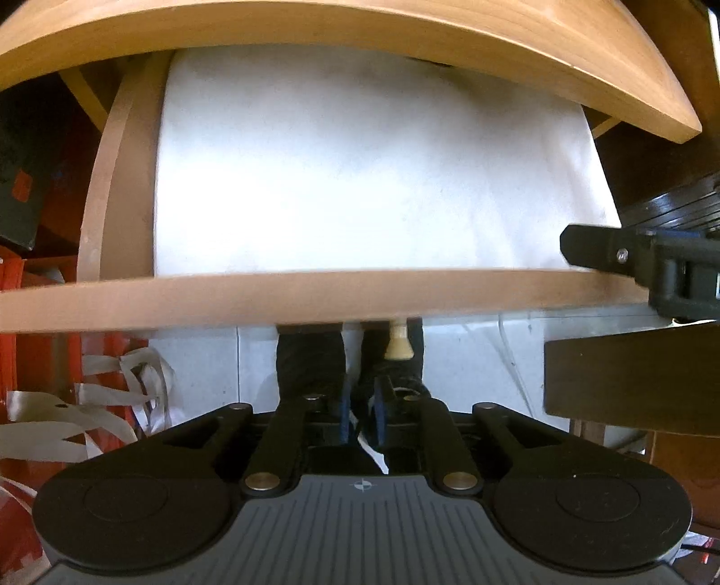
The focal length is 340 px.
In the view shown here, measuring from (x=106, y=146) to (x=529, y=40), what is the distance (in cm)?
19.1

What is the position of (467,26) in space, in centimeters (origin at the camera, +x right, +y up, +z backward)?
(3.5, 9.2, -8.0)

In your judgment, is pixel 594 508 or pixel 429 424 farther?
pixel 429 424

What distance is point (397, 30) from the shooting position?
0.274 feet

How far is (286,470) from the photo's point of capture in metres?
0.062

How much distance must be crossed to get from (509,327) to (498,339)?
0.033 meters

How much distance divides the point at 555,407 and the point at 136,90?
724 mm

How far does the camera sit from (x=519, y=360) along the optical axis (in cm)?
57.6

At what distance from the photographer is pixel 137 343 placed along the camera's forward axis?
1.382 ft

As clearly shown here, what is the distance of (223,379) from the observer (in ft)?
1.560

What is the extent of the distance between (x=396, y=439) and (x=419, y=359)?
15.55 inches

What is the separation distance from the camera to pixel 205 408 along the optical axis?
1.526ft

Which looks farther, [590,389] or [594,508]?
[590,389]

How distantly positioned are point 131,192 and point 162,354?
410 mm

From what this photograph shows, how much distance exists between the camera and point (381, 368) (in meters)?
0.448

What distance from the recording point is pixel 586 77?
94mm

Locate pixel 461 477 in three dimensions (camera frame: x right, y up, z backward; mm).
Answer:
(20, -35, -59)

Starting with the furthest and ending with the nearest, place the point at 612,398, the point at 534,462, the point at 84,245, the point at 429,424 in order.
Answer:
the point at 612,398, the point at 84,245, the point at 429,424, the point at 534,462

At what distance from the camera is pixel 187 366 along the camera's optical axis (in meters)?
0.465

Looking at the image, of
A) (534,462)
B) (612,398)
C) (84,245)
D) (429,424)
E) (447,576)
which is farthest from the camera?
(612,398)

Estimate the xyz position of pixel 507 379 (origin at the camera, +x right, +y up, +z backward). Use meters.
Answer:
(0.267, -0.142, -0.568)
